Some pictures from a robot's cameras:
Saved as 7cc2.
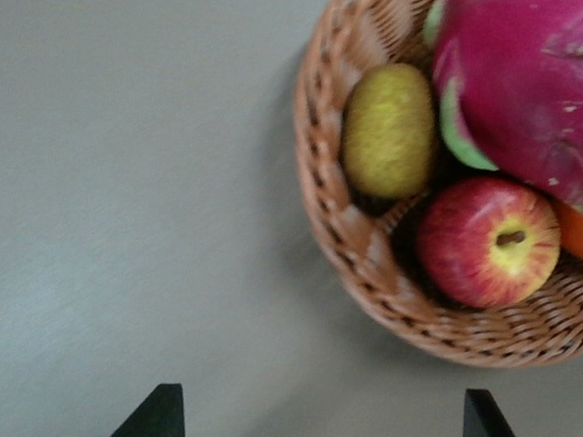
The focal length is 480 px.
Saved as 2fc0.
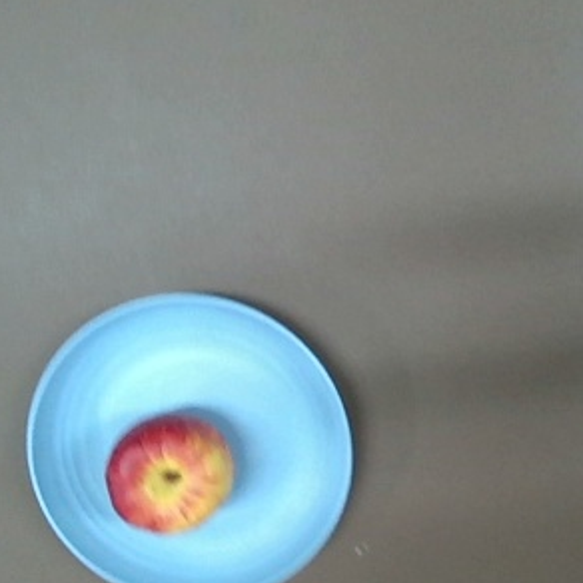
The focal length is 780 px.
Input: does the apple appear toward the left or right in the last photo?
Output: left
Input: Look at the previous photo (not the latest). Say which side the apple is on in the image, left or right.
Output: right
